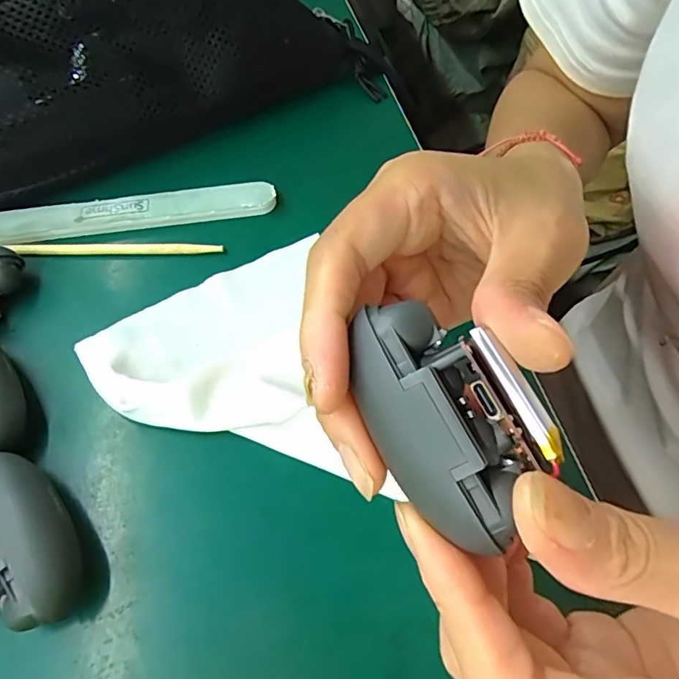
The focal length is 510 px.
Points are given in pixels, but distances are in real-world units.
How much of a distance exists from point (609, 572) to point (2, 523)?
0.183m

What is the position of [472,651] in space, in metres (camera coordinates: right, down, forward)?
(0.028, 0.067, 0.121)

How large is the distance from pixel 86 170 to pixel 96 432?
15.3cm

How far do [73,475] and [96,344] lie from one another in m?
0.058

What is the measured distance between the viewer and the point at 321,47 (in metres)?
0.311

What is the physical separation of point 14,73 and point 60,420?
0.580 ft

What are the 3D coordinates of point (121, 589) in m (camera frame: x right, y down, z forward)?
(-0.080, 0.090, 0.191)

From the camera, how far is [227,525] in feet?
0.665

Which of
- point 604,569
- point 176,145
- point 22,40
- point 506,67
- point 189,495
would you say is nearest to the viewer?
point 604,569

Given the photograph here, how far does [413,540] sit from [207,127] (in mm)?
263

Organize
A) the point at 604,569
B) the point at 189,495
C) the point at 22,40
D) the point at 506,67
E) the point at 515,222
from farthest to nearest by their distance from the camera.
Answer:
the point at 506,67 → the point at 22,40 → the point at 189,495 → the point at 515,222 → the point at 604,569

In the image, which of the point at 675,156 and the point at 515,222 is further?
the point at 675,156

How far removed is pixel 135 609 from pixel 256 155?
25.2 centimetres

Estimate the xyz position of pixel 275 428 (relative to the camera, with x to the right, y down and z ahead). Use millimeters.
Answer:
(-27, 36, 215)

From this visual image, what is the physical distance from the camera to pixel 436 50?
1.121 meters

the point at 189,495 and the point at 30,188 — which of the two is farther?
the point at 30,188

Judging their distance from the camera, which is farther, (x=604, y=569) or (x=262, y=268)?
(x=262, y=268)

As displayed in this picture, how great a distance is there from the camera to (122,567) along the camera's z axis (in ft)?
0.637

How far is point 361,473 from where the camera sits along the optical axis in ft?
0.442

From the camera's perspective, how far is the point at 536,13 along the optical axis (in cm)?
29.0

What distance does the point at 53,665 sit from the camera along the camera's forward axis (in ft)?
0.590

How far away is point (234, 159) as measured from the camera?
0.311 m

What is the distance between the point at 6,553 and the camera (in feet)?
0.562
